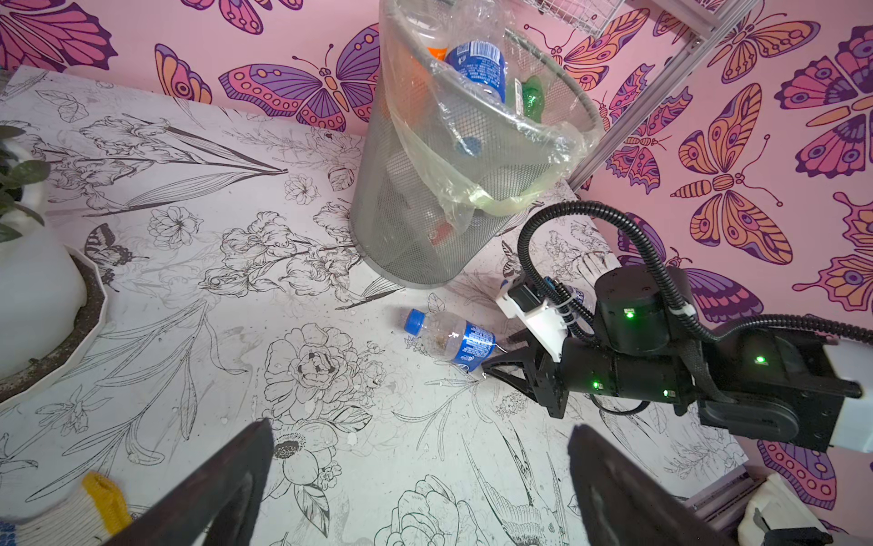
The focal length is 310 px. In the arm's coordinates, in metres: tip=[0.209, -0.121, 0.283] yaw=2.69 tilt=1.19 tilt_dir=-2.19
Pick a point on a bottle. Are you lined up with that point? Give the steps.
Bottle: at (459, 342)
Spot straight below the gripper: (311, 505)
Offset right in the picture ~ 0.149 m
Offset up in the picture ~ 0.167 m
Picture right, in the arm's axes = (cos(yaw), sin(yaw)) = (cos(2.69), sin(2.69)) = (-0.900, 0.436)
Picture up, in the arm's axes = (-sin(yaw), cos(yaw)) = (-0.436, -0.900)
Move = offset right * picture right + offset up * picture up = 0.149 * (-0.900, 0.436) + 0.167 * (-0.436, -0.900) = (-0.207, -0.085) m
New position = tip + move = (0.209, -0.121) + (-0.207, -0.085) = (0.002, -0.206) m
Distance to move = sqrt((-0.207)**2 + (-0.085)**2) = 0.224 m
Lined up (within 0.02 m)? 0.224 >= 0.02, so no
